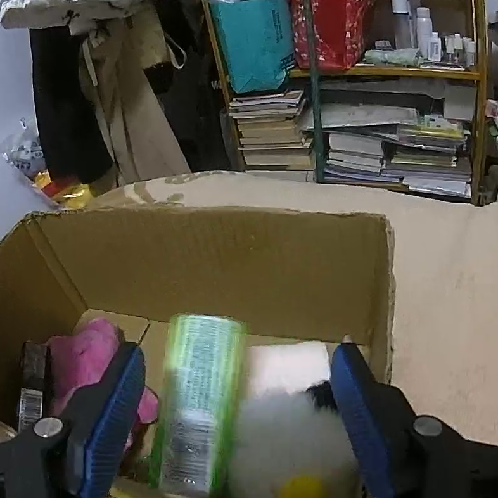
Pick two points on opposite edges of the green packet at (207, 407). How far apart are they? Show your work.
Physical size ≈ 3.0 cm
Edge pixels: (160, 401), (238, 411)
Size in the image = √((238 − 160)² + (411 − 401)²) = 79 px
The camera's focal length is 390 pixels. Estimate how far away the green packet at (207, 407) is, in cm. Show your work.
Depth = focal length × physical size / size in the image = 390 × 3.0 / 79 = 14.8 cm
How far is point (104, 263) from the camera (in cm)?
27.3
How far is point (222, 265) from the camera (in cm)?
23.8
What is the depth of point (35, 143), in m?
1.008
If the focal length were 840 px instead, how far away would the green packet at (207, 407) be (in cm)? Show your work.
Depth = focal length × physical size / size in the image = 840 × 3.0 / 79 = 31.9 cm
